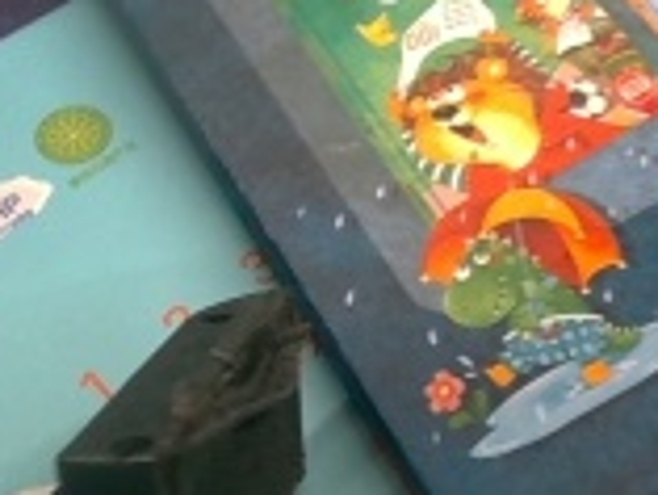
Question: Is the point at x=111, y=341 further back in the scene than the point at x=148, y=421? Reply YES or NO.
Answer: YES

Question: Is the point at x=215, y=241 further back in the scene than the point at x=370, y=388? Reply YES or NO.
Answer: YES

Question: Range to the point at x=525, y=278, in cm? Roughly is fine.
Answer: 14 centimetres

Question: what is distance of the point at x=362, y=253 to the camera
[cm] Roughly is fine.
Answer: 14 centimetres

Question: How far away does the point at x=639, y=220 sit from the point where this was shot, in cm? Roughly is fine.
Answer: 14 centimetres

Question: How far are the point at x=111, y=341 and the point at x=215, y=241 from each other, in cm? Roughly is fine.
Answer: 2 centimetres

